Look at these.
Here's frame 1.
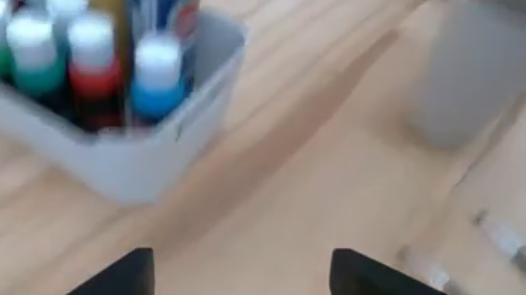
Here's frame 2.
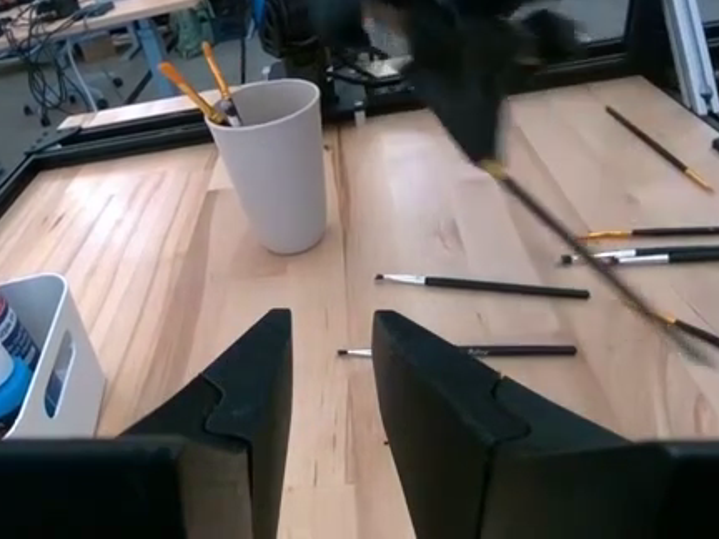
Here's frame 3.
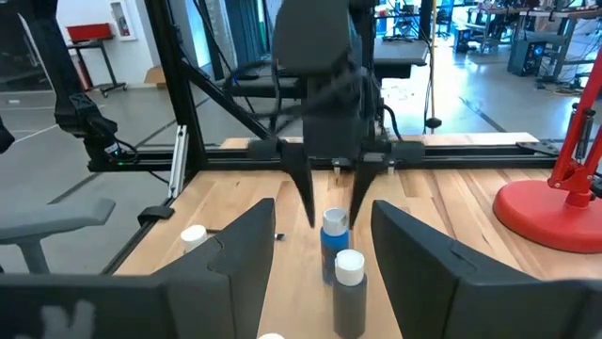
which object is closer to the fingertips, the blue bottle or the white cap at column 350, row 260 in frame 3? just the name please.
the white cap
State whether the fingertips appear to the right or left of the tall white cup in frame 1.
left
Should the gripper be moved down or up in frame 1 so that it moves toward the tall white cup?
up
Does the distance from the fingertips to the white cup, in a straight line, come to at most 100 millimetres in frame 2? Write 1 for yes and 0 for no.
0
